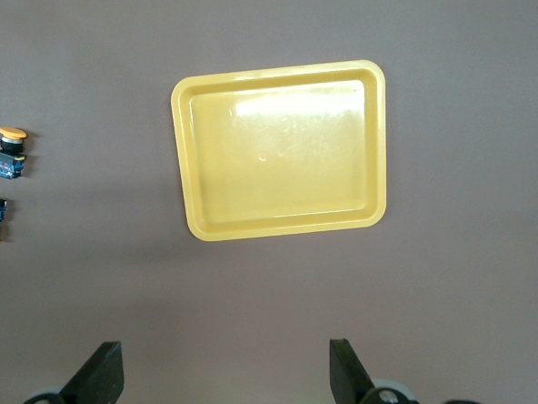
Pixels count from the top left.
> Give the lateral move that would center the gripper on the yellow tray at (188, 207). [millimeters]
86 left
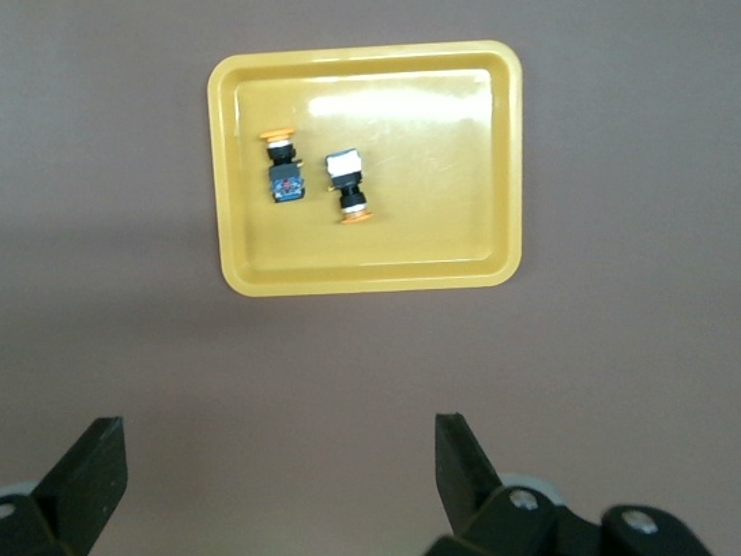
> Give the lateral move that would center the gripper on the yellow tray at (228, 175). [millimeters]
81 left
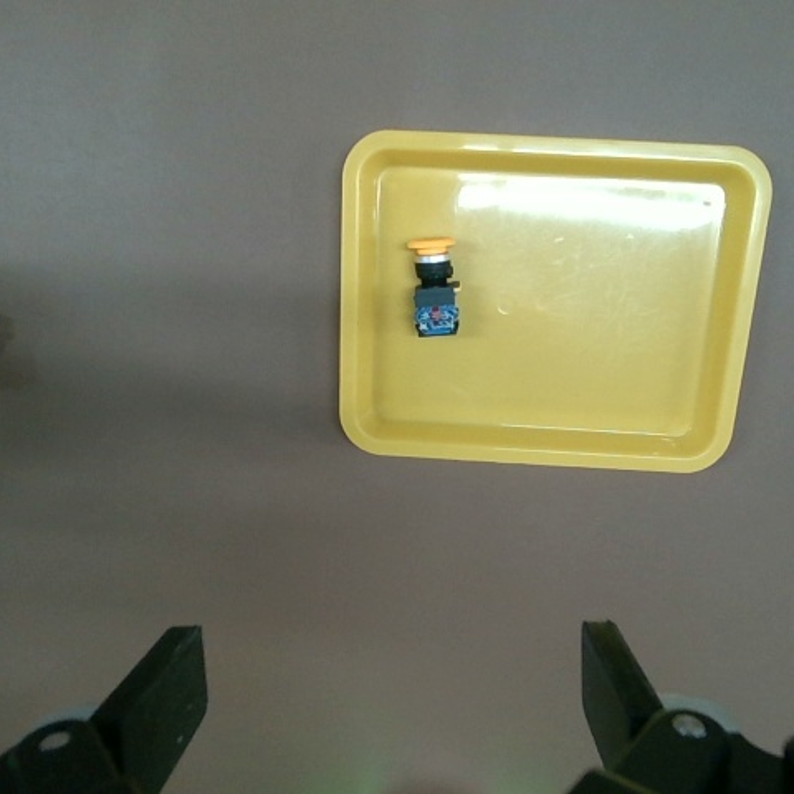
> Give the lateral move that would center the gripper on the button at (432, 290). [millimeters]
12 right
